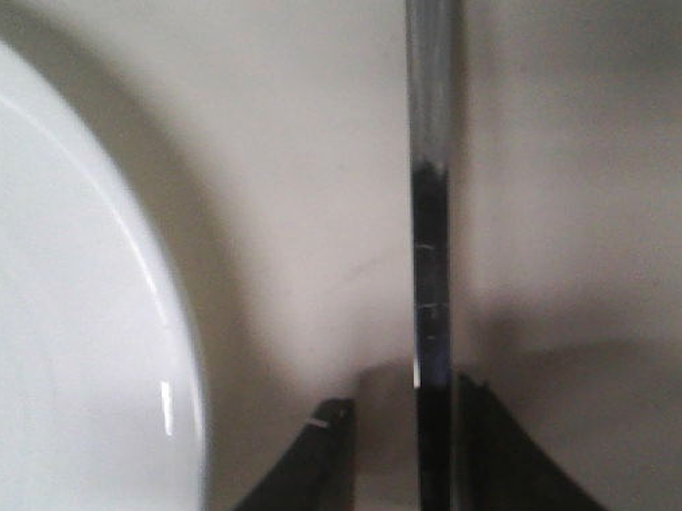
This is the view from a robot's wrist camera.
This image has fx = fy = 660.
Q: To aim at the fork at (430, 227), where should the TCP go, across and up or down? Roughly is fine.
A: Go 0 cm to the right and 3 cm up.
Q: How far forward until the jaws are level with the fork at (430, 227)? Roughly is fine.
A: 2 cm forward.
